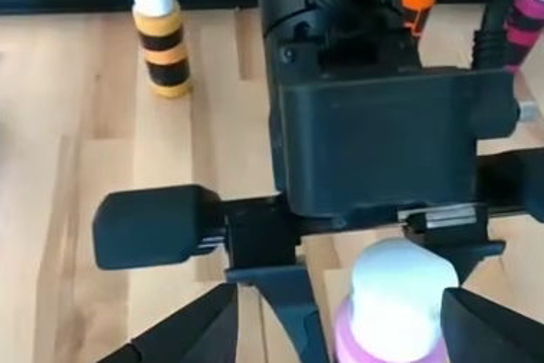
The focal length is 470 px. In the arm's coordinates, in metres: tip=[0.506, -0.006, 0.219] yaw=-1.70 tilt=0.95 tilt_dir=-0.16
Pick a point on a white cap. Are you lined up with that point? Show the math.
White cap: pixel (389, 356)
Spot straight below the gripper: (330, 345)
Offset right in the image ≈ 0.015 m
Offset up in the image ≈ -0.005 m
Image right, in the arm's axes = (cos(yaw), sin(yaw)) = (cos(-1.70), sin(-1.70)) = (-0.129, -0.992)
Image up, in the arm's axes = (-sin(yaw), cos(yaw)) = (0.992, -0.129)
Move = offset right × image right + offset up × image up = 0.015 × (-0.129, -0.992) + (-0.005) × (0.992, -0.129) = (-0.007, -0.014) m
Target = tip + move = (0.506, -0.006) + (-0.007, -0.014) = (0.499, -0.020) m
Length of the move = √((-0.007)² + (-0.014)²) = 0.016 m
Lined up (within 0.02 m)? 0.016 < 0.02, so yes
